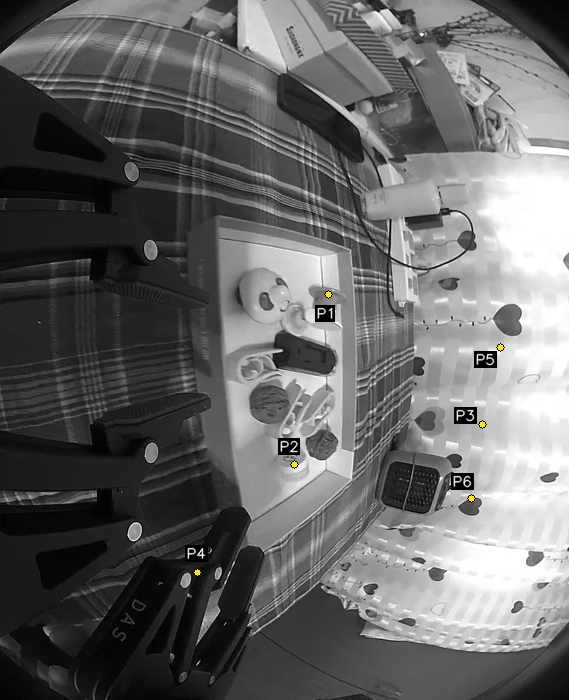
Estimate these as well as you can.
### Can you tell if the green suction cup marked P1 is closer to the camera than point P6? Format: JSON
{"result": true}

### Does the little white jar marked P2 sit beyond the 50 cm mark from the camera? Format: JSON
{"result": false}

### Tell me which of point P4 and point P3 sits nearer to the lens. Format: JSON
{"result": "point P4"}

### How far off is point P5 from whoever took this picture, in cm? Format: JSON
{"result_cm": 38.1}

